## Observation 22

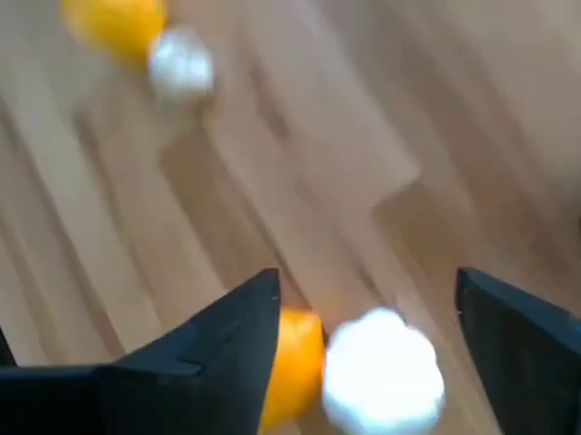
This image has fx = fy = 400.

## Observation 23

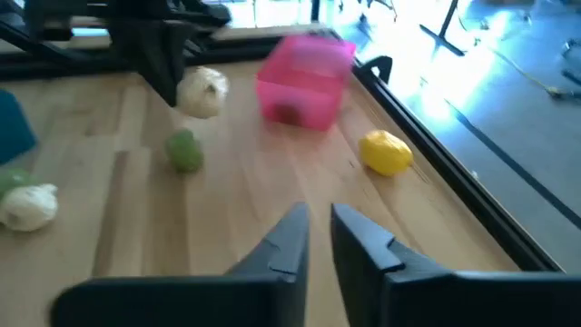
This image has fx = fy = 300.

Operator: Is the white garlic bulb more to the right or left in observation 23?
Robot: left
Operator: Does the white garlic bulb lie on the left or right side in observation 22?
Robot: right
